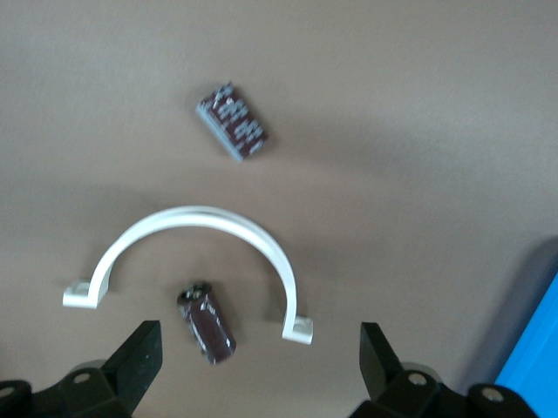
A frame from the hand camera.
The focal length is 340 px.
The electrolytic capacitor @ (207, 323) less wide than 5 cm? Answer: Yes
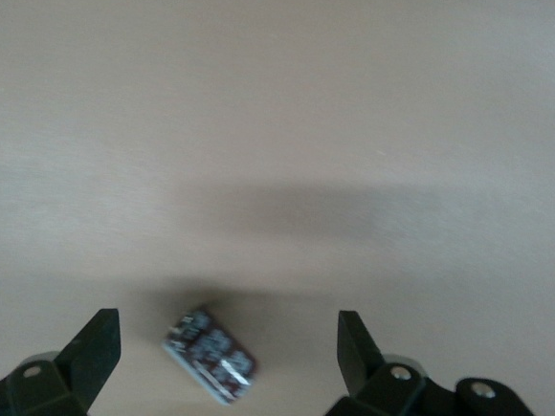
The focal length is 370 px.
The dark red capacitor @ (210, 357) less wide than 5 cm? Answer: Yes
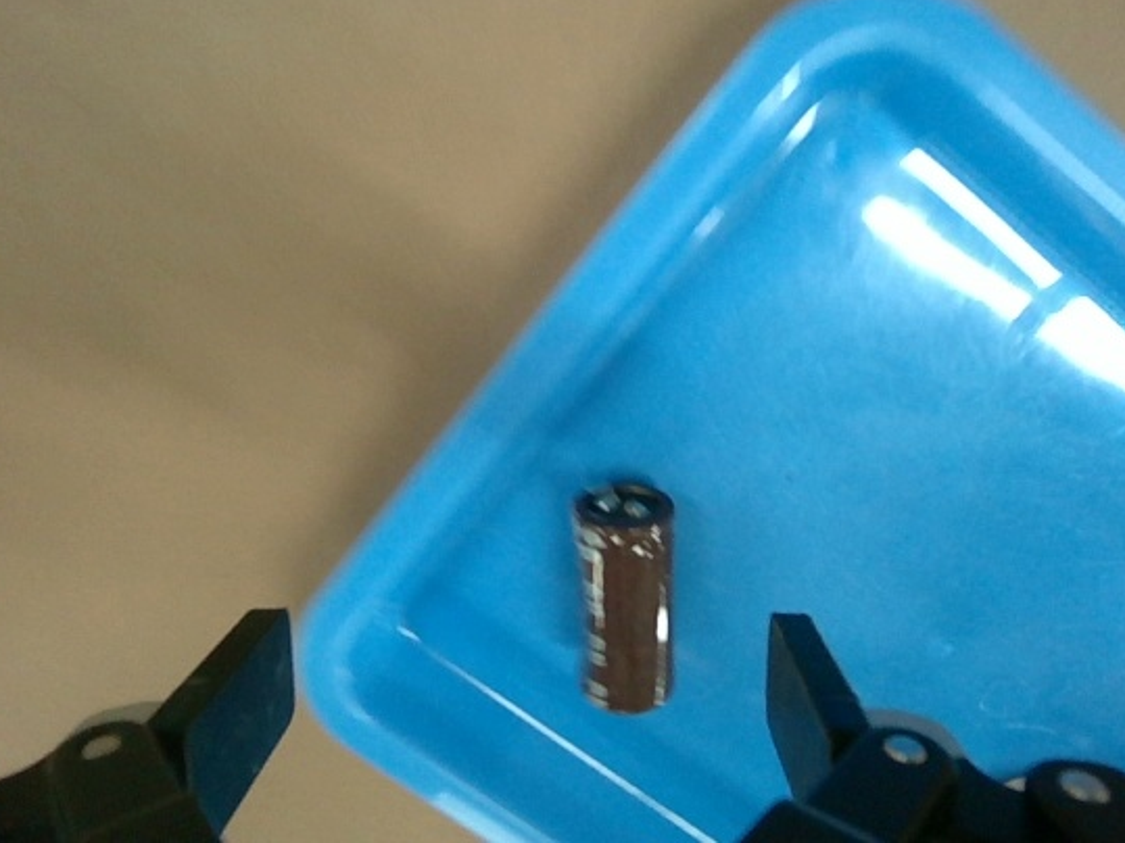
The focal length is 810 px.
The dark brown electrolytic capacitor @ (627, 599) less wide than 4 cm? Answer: Yes
